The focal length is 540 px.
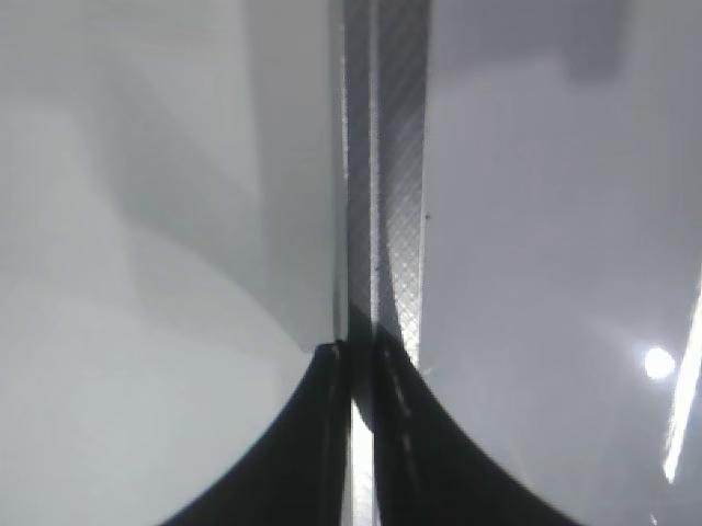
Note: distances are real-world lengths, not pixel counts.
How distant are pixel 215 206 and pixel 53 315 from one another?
5.1 centimetres

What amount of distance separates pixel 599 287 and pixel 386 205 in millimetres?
58

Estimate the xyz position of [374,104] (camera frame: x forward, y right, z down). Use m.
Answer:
(0.114, 0.004, -0.030)

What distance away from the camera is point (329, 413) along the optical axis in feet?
0.290

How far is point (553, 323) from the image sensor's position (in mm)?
137

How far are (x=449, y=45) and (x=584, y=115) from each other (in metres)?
0.032

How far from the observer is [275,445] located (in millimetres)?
79

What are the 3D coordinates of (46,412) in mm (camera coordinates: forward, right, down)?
(145, -82, 44)

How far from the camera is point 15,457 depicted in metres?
0.151

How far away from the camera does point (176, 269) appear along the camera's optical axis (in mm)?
129

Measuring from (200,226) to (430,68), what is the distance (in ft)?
0.204

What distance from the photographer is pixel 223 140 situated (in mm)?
117

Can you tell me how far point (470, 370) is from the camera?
13.9 centimetres

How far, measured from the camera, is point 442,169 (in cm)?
12.1

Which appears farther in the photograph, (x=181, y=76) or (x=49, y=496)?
(x=49, y=496)

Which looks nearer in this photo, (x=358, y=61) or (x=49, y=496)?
(x=358, y=61)

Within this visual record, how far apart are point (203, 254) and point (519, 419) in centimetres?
9.4

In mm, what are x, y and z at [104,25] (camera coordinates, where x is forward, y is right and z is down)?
(108, -49, -44)

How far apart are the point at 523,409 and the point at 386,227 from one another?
0.066 meters

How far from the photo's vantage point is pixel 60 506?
0.515 ft
